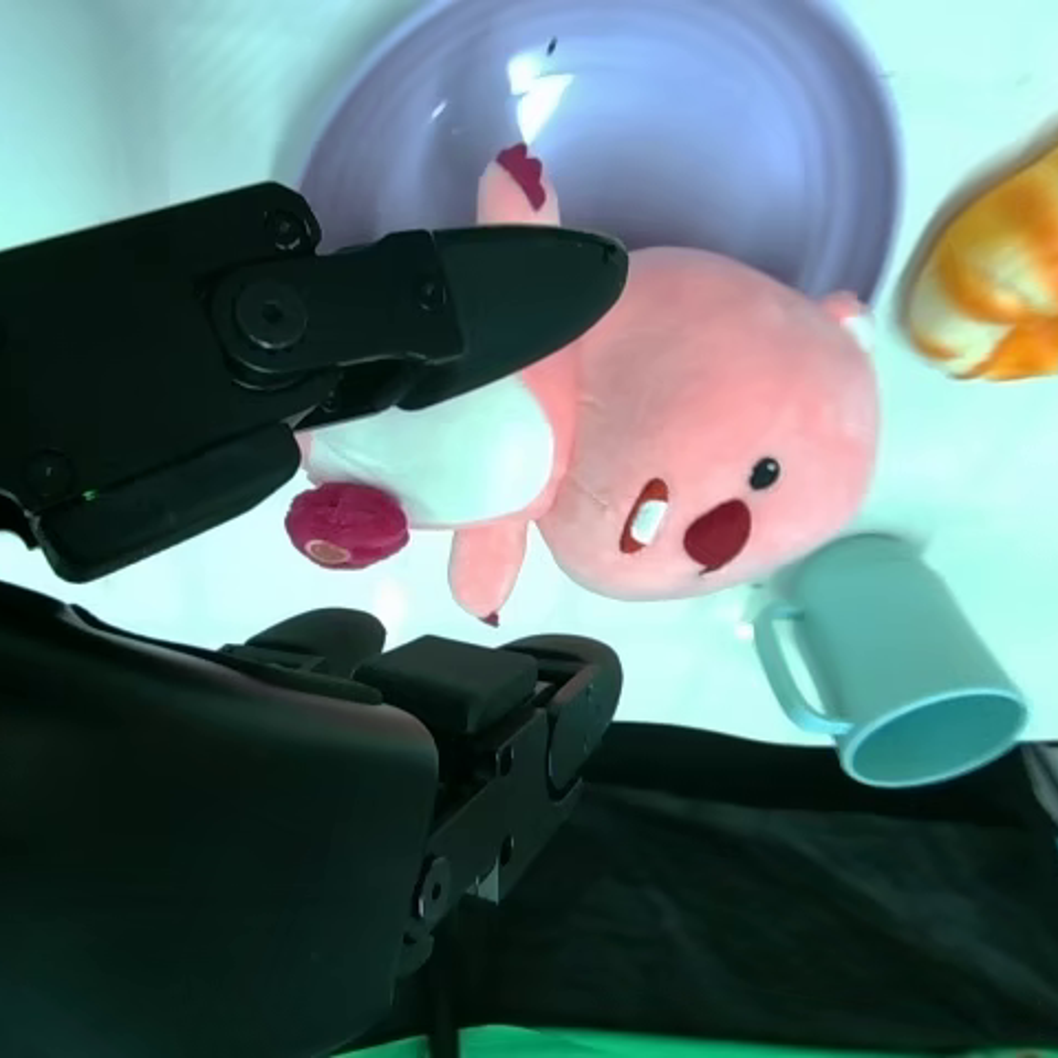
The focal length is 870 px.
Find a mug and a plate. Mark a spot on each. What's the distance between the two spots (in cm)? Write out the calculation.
Mug: at (904, 660), depth ≈ 35.3 cm
Plate: at (717, 133), depth ≈ 26.4 cm
Gap across the image ≈ 20.2 cm
Depth gap = 35.3 - 26.4 = 8.9 cm
Distance = √(gap across the image² + depth gap²) = √(20.2² + 8.9²) = 22.1 cm
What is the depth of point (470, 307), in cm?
9.7
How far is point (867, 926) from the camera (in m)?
0.742
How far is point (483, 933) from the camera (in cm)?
70.9
